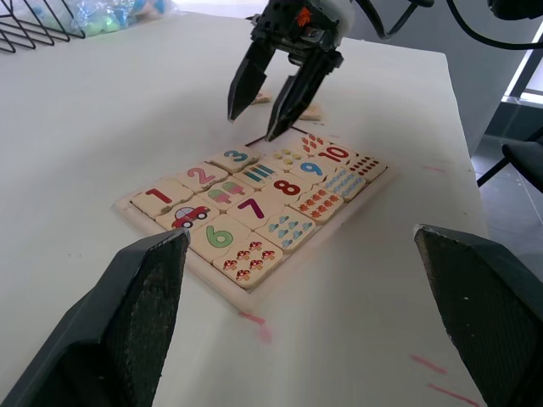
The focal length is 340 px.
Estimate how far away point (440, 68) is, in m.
0.57
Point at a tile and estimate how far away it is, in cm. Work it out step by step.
Position in the image: (166, 192)
Edges: (140, 209), (182, 185)
Size in the image = sqrt((182 - 140)**2 + (209 - 185)**2) = 48 px
Real size ~ 3.5 cm
Distance from the camera = focal length * real size / size in the image = 340 * 3.5 / 48 = 24.8 cm
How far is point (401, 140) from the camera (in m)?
0.35
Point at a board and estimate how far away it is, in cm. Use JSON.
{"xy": [257, 218], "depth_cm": 22.9}
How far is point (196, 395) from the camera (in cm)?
14.2
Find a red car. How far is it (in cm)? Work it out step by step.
Position in the image: (185, 216)
Edges: (176, 218), (206, 216)
Size in the image = sqrt((206 - 176)**2 + (218 - 216)**2) = 30 px
Real size ~ 2.0 cm
Distance from the camera = focal length * real size / size in the image = 340 * 2.0 / 30 = 22.7 cm
